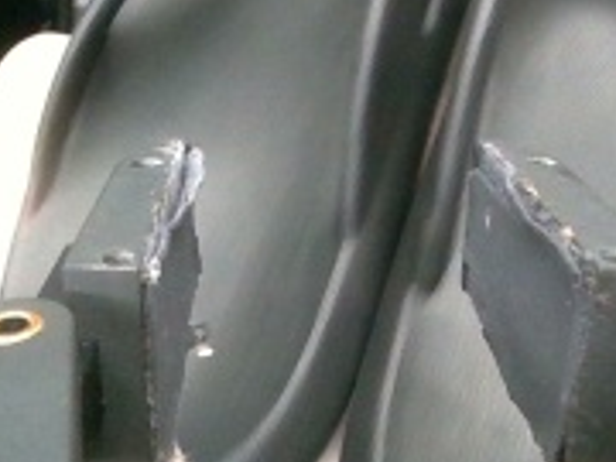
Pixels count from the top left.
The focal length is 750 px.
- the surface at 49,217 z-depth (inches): 8.4
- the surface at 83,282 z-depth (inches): 2.8
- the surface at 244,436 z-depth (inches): 6.6
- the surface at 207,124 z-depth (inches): 8.3
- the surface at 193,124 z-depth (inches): 8.4
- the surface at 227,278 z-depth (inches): 7.4
